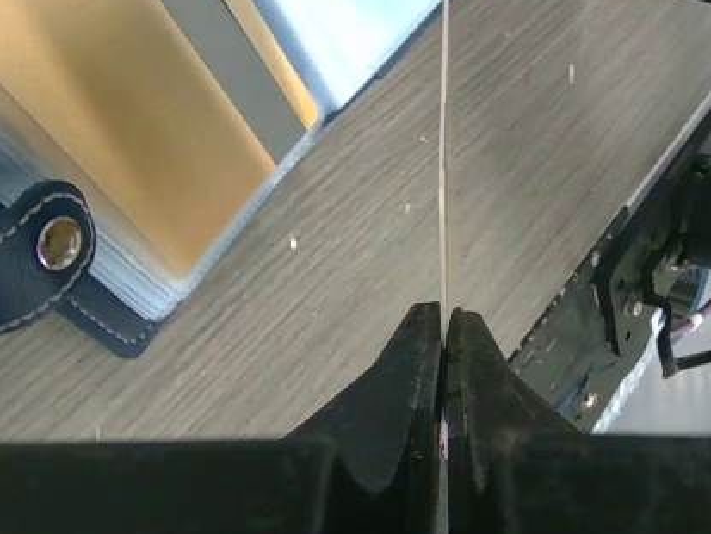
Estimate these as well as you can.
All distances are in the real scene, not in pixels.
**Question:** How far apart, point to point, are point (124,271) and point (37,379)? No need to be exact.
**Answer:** They're about 3 cm apart.

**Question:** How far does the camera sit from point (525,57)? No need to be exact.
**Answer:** Estimated at 28 cm.

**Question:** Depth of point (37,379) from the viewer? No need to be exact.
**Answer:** 17 cm from the camera.

